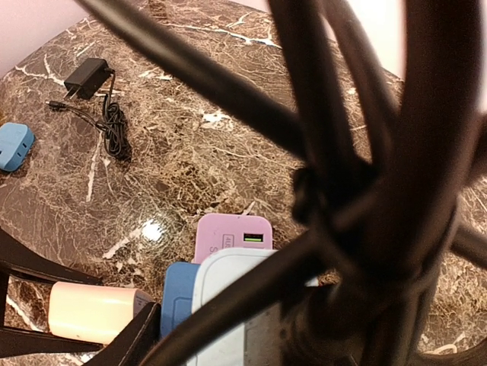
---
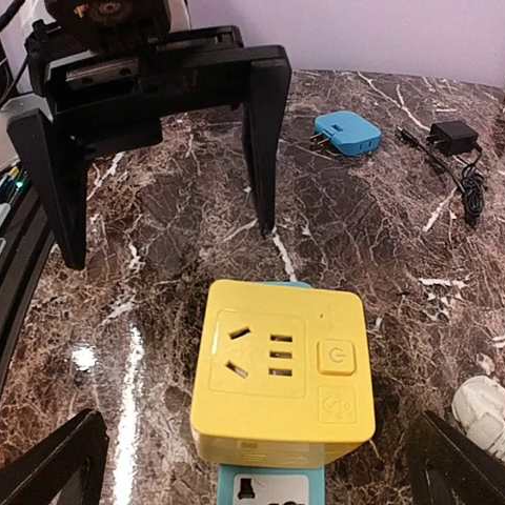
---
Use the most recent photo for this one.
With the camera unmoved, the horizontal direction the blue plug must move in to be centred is left.
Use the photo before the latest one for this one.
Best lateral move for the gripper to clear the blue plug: right.
